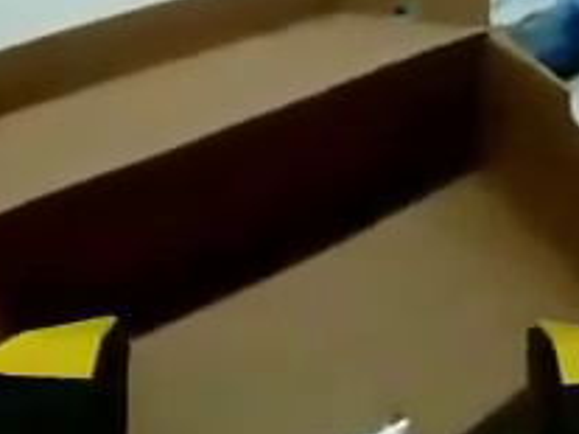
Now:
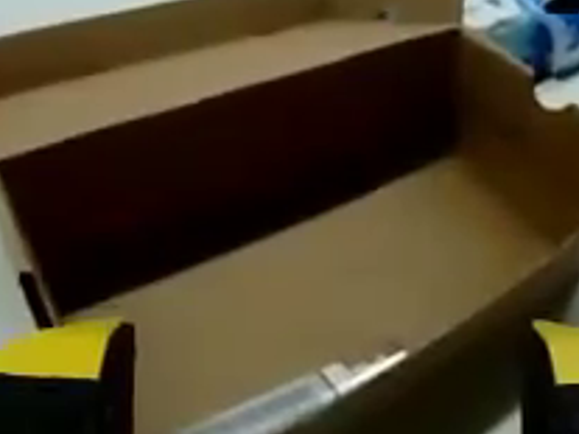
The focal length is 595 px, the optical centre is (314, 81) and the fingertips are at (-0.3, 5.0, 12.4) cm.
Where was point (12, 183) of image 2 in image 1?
out of view
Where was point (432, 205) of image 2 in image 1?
[456, 235]
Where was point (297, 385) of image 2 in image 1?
out of view
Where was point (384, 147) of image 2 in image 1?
[403, 167]
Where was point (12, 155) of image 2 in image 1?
out of view
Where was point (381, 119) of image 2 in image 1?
[398, 139]
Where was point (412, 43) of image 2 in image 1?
[434, 53]
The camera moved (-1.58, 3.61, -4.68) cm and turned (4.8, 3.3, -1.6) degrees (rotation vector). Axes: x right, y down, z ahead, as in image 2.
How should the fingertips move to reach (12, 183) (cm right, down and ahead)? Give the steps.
Same point in image 1: out of view, so can't triangulate
Depth ≈ 23.6 cm
Right of the camera ≈ -13.4 cm
Down from the camera ≈ 4.5 cm
From the fingertips = (right, down, depth) - fingertips = (-13.4, 4.5, 23.6) - (-0.3, 5.0, 12.4) = (-13.1, -0.5, 11.2) cm
Between the fingers? no
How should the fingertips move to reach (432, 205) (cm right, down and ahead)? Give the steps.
Same point in image 1: (456, 235)
Lens distortion: small
With the camera's turn undone = (456, 235) rotated by (-4.8, -3.3, 1.6) degrees = (418, 291)
Shift in y = 291 - 205 = 86 px
Pixels from centre = 291 - 81 = 210 px
Depth = (focal length × move down - pixels from centre × move ahead) / shift = (595 × 3.61 - 210 × (-4.68)) / 86 = (2147.95 - (-982.8)) / 86 = 3130.75 / 86 = 36.4 cm
Right of the camera ≈ 7.4 cm
Down from the camera ≈ 7.8 cm
From the fingertips = (right, down, depth) - fingertips = (7.4, 7.8, 36.4) - (-0.3, 5.0, 12.4) = (7.7, 2.8, 24.0) cm
Between the fingers? no
